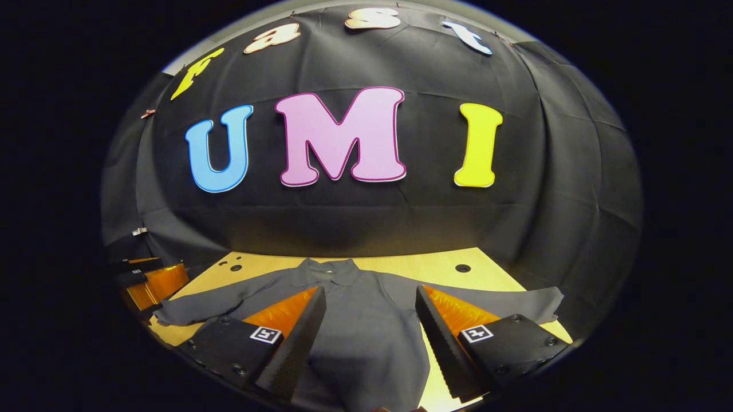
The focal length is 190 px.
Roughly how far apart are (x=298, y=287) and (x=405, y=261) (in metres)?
0.384

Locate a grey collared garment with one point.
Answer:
[366,320]

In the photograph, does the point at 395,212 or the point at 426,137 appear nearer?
the point at 426,137

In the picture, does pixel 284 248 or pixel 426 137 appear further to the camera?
pixel 284 248

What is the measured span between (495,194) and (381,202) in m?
0.438

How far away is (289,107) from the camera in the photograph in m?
0.407

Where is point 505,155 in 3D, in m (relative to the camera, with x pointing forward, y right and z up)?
(0.503, 0.500, 0.229)

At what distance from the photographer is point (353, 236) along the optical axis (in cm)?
62.0

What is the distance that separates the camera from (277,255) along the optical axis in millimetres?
677

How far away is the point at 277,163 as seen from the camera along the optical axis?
19.01 inches

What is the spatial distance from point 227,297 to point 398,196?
0.665 metres

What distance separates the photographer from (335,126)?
445mm

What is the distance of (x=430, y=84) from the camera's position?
40.7cm

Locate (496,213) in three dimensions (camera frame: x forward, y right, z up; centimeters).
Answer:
(59.9, 50.7, -1.1)

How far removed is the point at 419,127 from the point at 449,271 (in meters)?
0.528

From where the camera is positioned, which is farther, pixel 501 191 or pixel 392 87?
pixel 501 191

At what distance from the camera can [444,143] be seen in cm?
49.1

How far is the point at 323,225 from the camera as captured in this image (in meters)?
0.592
